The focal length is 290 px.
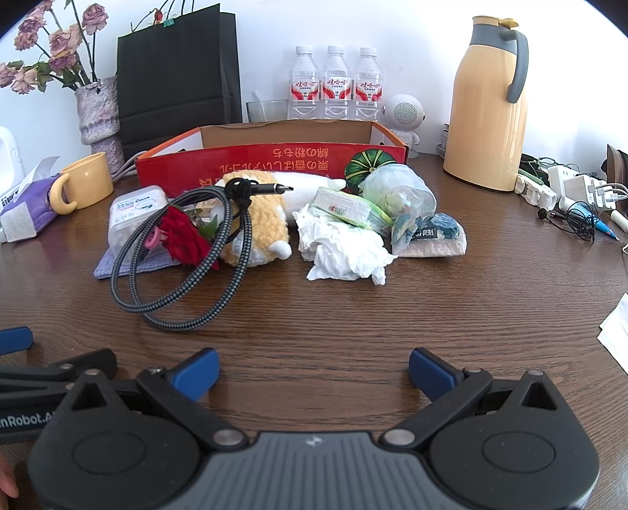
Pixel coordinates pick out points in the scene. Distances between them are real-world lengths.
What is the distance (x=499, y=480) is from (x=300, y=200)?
24.1 cm

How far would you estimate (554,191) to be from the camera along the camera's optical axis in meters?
0.401

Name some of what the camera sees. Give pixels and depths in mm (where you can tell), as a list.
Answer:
- braided cable (192,280)
- red cardboard box (271,157): 294 mm

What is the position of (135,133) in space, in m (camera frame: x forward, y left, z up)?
(0.472, 0.383, 0.318)

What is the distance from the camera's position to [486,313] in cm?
18.8

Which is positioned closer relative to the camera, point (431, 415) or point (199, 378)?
point (431, 415)

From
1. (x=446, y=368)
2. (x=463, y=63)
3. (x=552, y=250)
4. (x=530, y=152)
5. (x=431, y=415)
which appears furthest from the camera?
(x=530, y=152)

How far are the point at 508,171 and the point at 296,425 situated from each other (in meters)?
0.491

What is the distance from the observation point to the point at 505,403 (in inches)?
2.48

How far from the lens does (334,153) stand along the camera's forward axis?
0.291 metres

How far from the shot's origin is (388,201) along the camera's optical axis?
0.253 m

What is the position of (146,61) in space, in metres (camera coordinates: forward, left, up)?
(0.380, 0.339, 0.444)

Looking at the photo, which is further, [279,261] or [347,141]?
[347,141]

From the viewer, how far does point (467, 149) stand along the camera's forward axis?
0.399 m

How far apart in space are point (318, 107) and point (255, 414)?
0.558 meters

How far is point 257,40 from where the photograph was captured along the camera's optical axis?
0.449 metres

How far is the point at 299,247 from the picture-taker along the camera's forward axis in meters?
0.227

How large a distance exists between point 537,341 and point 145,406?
0.759 feet
